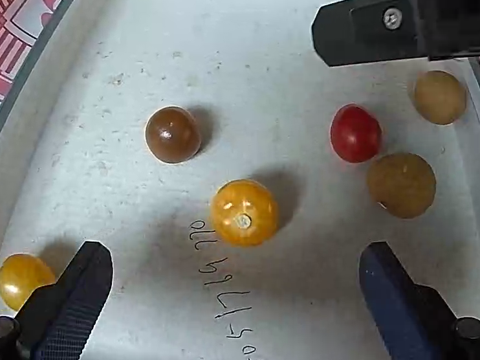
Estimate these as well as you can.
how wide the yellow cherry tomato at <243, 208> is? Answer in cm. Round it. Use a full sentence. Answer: To grasp the yellow cherry tomato at <243, 208>, the gripper must open about 2 cm.
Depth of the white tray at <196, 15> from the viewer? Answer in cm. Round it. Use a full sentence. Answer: The distance from the camera to the white tray at <196, 15> is 23 cm.
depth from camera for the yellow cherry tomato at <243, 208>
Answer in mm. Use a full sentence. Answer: The camera is separated from the yellow cherry tomato at <243, 208> by 131 mm.
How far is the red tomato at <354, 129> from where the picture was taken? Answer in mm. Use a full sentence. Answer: From the viewpoint of this photo, the red tomato at <354, 129> is 154 mm away.
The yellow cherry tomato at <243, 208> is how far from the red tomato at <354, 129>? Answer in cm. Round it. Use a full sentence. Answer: The segment joining the red tomato at <354, 129> and the yellow cherry tomato at <243, 208> has a length of 6 cm.
